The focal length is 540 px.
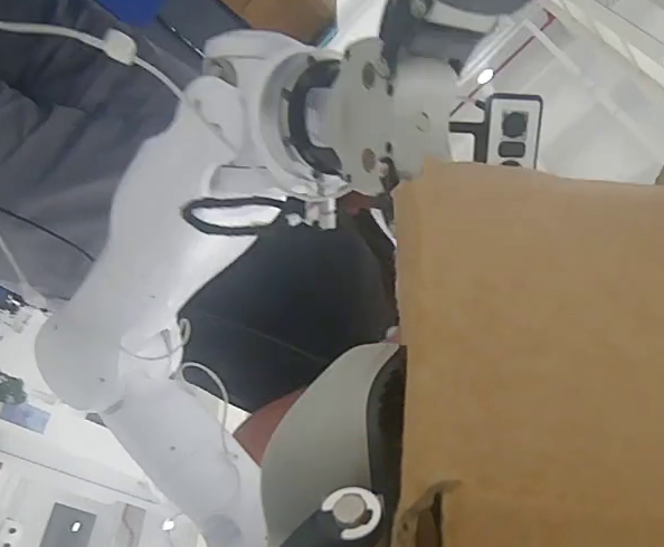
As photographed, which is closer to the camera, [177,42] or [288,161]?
[288,161]

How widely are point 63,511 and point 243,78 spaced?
20.254 ft

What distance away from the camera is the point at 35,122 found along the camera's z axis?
73.3cm

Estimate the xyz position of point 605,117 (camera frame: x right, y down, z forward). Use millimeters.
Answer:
(3477, -2023, 6901)

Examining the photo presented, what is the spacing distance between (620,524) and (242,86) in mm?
355

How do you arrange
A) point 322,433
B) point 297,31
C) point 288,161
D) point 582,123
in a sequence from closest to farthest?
point 322,433 → point 288,161 → point 297,31 → point 582,123

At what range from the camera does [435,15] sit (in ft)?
0.805

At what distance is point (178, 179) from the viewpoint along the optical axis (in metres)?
0.408

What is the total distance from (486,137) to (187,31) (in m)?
0.511

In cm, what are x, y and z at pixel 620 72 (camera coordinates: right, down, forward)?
(364.8, -258.8, 690.0)

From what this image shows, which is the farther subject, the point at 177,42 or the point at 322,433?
the point at 177,42

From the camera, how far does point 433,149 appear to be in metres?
0.293

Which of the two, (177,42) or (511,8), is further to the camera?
(177,42)

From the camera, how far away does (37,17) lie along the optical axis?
0.821 meters

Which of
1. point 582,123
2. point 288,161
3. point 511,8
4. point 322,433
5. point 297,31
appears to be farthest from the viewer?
point 582,123

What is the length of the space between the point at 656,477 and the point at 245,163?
34.5 centimetres

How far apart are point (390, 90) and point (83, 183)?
0.576 m

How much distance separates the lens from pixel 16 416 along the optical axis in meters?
5.311

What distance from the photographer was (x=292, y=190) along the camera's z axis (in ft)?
1.244

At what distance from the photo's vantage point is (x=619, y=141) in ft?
21.859

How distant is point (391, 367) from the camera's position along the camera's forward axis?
103mm

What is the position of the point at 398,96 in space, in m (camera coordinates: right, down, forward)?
(0.032, -0.082, 0.273)

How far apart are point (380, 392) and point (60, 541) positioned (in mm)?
6392
